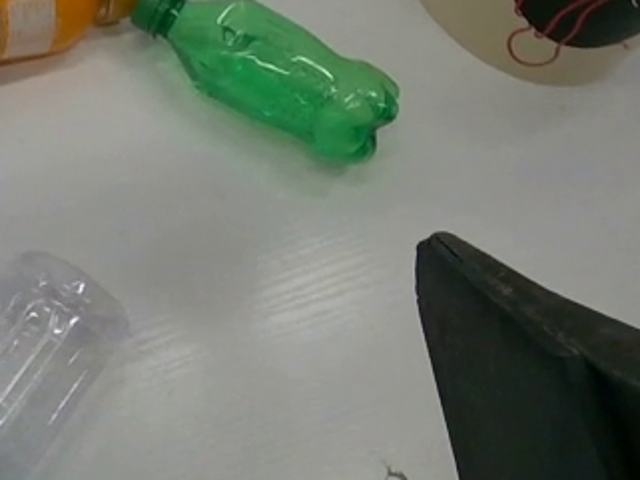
Input: Distance between end-effector fingertips and the green bottle at pixel (250, 56)? Give it in cm. Answer in JSON.
Output: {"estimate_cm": 29.6}
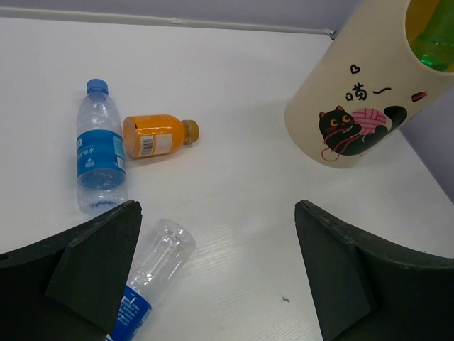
Input: Distance between end-effector fingertips and the green bottle at pixel (433, 46)? Give it in cm. Answer in JSON.
Output: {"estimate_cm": 43.4}
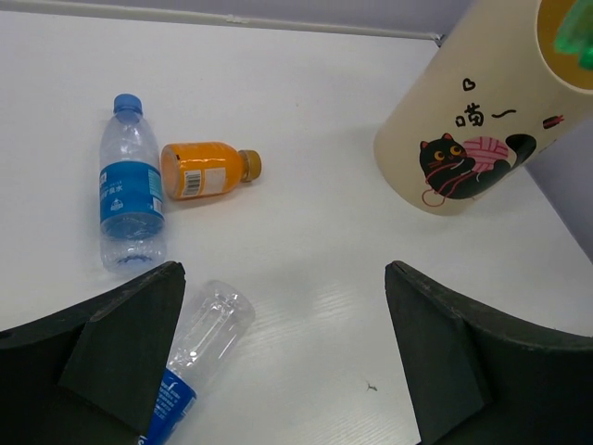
Input: Distance between end-effector fingertips and the bottle at pixel (132, 222)? Give it in cm. Answer in JSON.
Output: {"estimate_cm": 26.5}
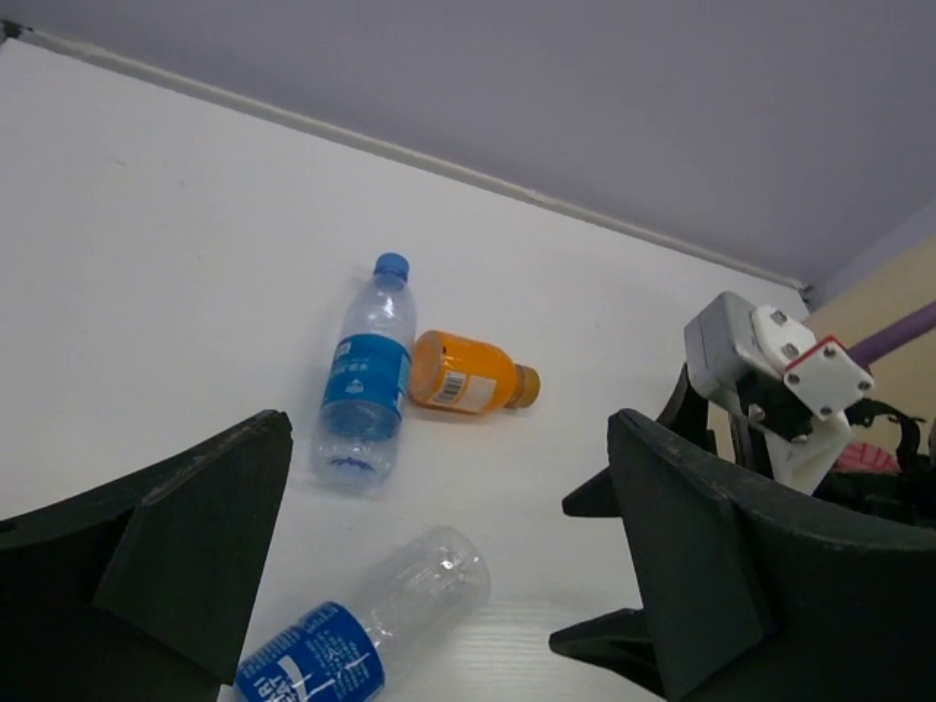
Input: Distance between end-effector fingertips and the orange bottle at pixel (459, 373)? Give it in cm. Answer in JSON.
Output: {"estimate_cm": 32.5}
